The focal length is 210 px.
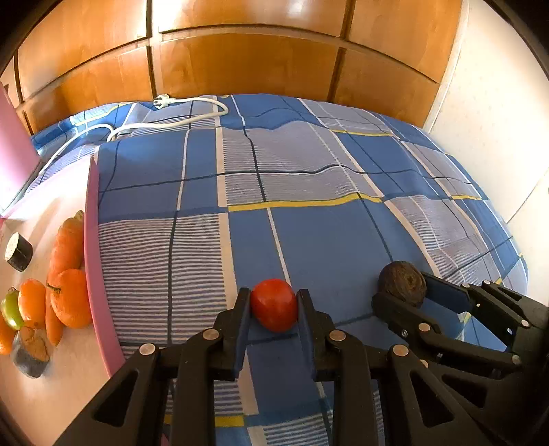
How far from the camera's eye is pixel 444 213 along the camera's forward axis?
0.210 metres

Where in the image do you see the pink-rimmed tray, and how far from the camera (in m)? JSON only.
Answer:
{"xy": [94, 261], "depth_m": 0.109}

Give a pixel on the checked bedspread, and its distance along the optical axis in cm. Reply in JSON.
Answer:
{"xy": [308, 192], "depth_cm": 19.5}

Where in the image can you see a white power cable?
[197,118]

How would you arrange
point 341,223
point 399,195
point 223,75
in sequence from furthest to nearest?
1. point 223,75
2. point 399,195
3. point 341,223

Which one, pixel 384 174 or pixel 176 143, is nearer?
pixel 176 143

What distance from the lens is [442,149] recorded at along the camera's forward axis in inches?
14.69

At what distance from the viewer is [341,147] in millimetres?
258

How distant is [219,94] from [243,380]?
455 mm

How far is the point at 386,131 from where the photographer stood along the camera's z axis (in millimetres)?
329

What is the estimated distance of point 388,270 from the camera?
132mm

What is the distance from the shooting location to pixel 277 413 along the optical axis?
83 millimetres

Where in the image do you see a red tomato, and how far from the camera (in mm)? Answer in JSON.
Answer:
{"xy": [274, 304], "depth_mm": 106}

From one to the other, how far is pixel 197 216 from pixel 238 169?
0.072 meters

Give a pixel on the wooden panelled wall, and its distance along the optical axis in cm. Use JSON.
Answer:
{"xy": [246, 61], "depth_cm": 29.9}

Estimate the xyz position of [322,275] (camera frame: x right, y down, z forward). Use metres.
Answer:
(0.035, 0.025, 0.142)

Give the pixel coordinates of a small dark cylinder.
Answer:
(18, 251)

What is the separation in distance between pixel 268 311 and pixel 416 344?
0.081 meters

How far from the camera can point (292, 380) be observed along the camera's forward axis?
0.317 ft

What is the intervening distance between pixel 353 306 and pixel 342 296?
0.010 metres

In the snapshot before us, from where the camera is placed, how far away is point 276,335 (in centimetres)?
11.3

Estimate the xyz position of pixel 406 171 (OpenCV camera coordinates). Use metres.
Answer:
(0.197, -0.100, 0.253)
